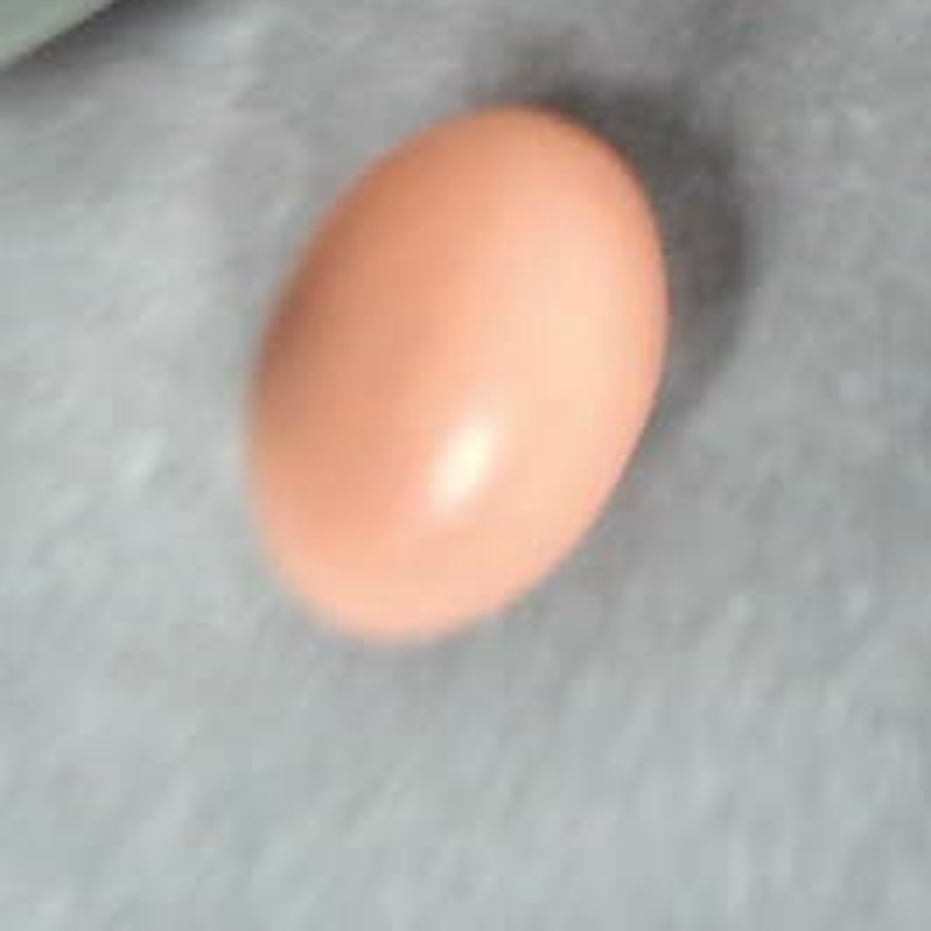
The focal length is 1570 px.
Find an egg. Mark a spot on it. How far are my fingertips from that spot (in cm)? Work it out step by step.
Where the fingertips would meet: pixel (418, 558), depth ~ 13.4 cm
Egg: pixel (456, 372), depth ~ 16.3 cm
Ahead = object depth - fingertip depth = 16.3 - 13.4 = 2.9 cm
Right of the fingertips ~ 0.4 cm
Down from the fingertips ~ -1.4 cm
Straight-line distance = sqrt(ahead**2 + right**2 + down**2) = sqrt(2.9**2 + 0.4**2 + (-1.4)**2) = 3.2 cm
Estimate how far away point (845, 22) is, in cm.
19.3
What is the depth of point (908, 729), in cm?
18.8
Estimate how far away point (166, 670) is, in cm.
20.1
